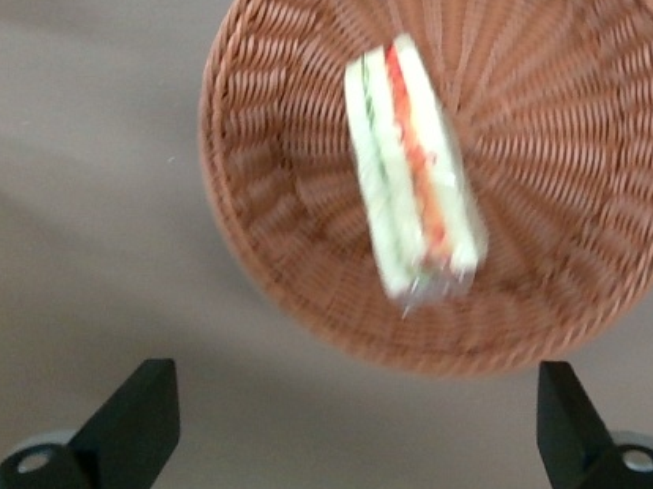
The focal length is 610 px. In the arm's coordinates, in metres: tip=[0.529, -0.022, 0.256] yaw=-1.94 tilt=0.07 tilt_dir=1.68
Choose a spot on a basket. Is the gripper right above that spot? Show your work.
Basket: pixel (593, 71)
Going straight down, the gripper lands at: (399, 223)
Gap right in the picture ≈ 0.114 m
Gap up in the picture ≈ 0.070 m
Picture right, in the arm's axes = (cos(yaw), sin(yaw)) = (cos(-1.94), sin(-1.94)) = (-0.361, -0.933)
Picture up, in the arm's axes = (-sin(yaw), cos(yaw)) = (0.933, -0.361)
Move = gap right * picture right + gap up * picture up = 0.114 * (-0.361, -0.933) + 0.070 * (0.933, -0.361) = (0.024, -0.132) m
New position = tip + move = (0.529, -0.022) + (0.024, -0.132) = (0.553, -0.154) m
Distance to move = sqrt(0.024^2 + (-0.132)^2) = 0.134 m
Lined up (within 0.02 m)? 0.134 >= 0.02, so no
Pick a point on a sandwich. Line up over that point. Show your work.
Sandwich: pixel (412, 174)
Going straight down, the gripper lands at: (399, 223)
Gap right in the picture ≈ 0.005 m
Gap up in the picture ≈ 0.021 m
Picture right, in the arm's axes = (cos(yaw), sin(yaw)) = (cos(-1.94), sin(-1.94)) = (-0.361, -0.933)
Picture up, in the arm's axes = (-sin(yaw), cos(yaw)) = (0.933, -0.361)
Move = gap right * picture right + gap up * picture up = 0.005 * (-0.361, -0.933) + 0.021 * (0.933, -0.361) = (0.018, -0.012) m
New position = tip + move = (0.529, -0.022) + (0.018, -0.012) = (0.547, -0.034) m
Distance to move = sqrt(0.018^2 + (-0.012)^2) = 0.022 m
Lined up already (within 0.02 m)? 0.022 >= 0.02, so no
